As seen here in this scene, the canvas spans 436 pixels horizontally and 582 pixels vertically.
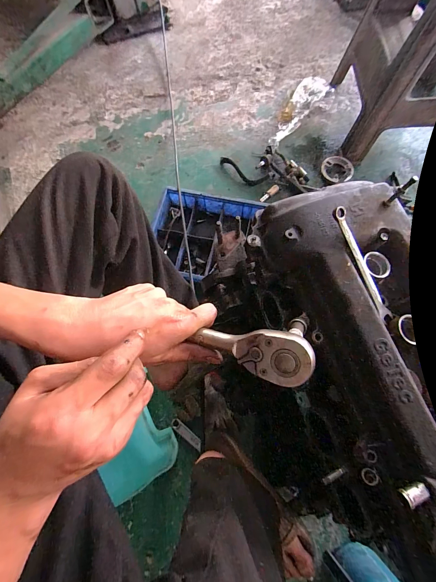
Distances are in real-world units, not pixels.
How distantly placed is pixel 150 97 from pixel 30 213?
119.0cm

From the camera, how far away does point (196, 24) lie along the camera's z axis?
145.8 cm

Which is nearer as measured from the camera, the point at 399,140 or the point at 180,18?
the point at 399,140

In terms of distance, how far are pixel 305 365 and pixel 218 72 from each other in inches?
62.83

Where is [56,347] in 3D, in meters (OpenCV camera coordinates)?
(-0.122, 0.043, 0.210)

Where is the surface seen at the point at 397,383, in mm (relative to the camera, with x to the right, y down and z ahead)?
(193, 99, 299)

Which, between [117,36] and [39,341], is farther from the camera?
[117,36]

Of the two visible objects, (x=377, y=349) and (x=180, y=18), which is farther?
(x=180, y=18)

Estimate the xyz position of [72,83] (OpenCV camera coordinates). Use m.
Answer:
(-0.711, -1.012, 1.354)

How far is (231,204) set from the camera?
1.02m

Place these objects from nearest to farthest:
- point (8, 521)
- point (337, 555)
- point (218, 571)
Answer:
1. point (8, 521)
2. point (218, 571)
3. point (337, 555)

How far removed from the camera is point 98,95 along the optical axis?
1.32 metres

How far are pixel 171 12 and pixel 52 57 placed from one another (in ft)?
2.23

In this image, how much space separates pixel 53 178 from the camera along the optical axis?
1.342ft

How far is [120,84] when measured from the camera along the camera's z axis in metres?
1.34

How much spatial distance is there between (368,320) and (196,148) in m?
1.12

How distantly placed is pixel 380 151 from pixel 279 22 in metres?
0.96

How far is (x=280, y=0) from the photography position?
1.52m

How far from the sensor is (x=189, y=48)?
1397 mm

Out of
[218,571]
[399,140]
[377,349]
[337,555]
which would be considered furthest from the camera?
[399,140]

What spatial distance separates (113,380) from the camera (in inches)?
6.93

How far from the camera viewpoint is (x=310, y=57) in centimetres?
135.1

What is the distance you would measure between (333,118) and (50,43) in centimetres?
134.8
